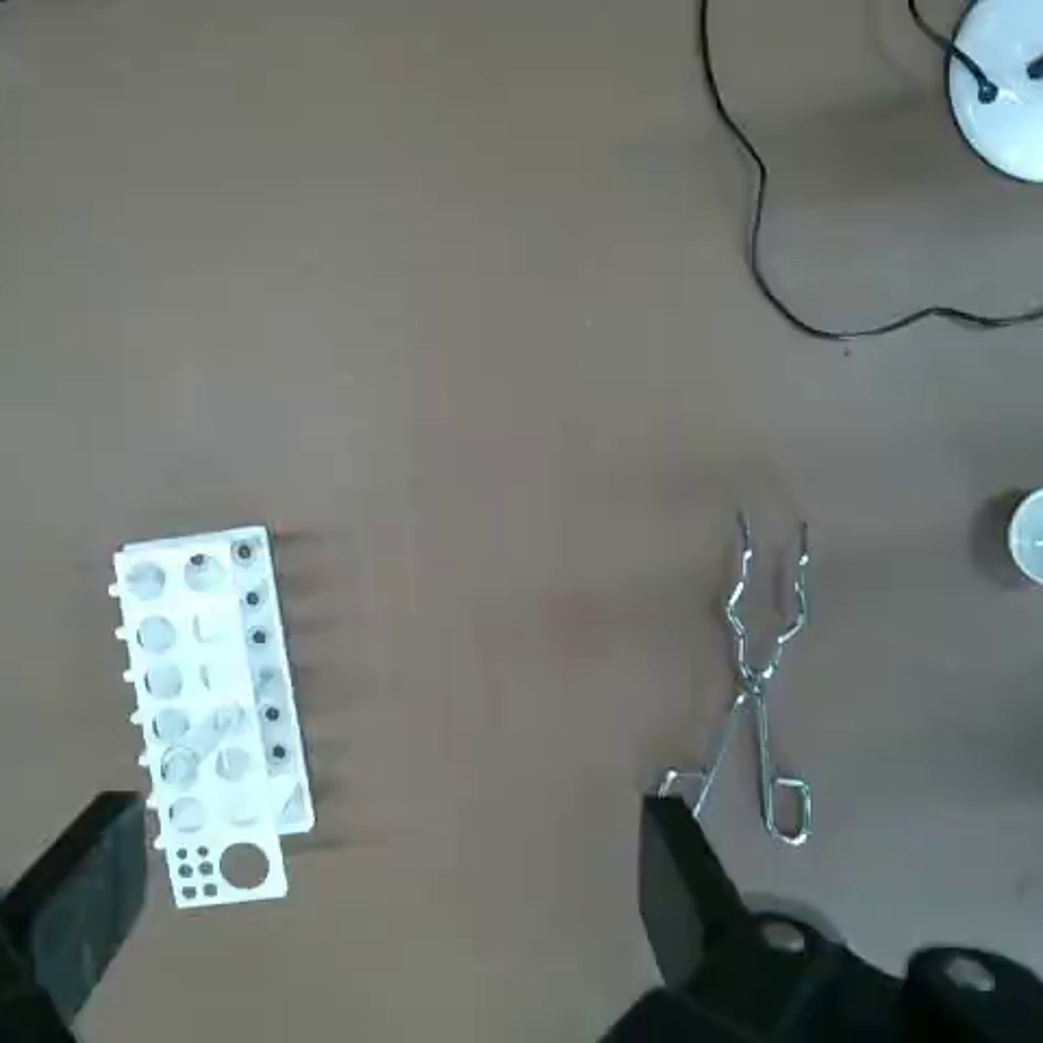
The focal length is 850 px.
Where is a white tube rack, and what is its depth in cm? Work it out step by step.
Position in the image: (207, 705)
Edge pixels: (185, 536), (246, 901)
Size in the image = √((246 − 185)² + (901 − 536)²) = 370 px
True size ≈ 22.8 cm
Depth = focal length × true size / size in the image = 850 × 22.8 / 370 = 52.4 cm
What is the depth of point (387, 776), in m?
0.60
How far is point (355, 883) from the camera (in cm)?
61.3
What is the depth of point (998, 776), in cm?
58.8
